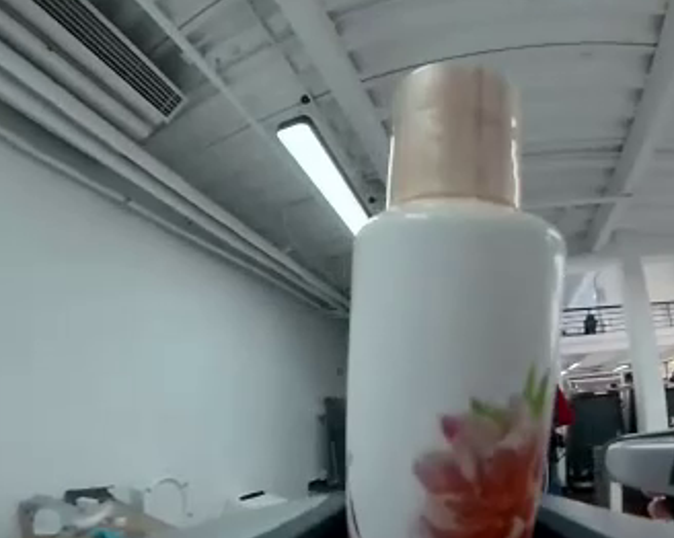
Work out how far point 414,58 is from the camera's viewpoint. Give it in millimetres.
1595 mm
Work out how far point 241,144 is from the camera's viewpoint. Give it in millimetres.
2285 mm
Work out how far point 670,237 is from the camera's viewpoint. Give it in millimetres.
2264 mm
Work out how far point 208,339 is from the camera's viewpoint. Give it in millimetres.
2671 mm
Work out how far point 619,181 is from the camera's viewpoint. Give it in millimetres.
1833 mm
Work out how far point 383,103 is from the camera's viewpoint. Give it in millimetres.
1901 mm
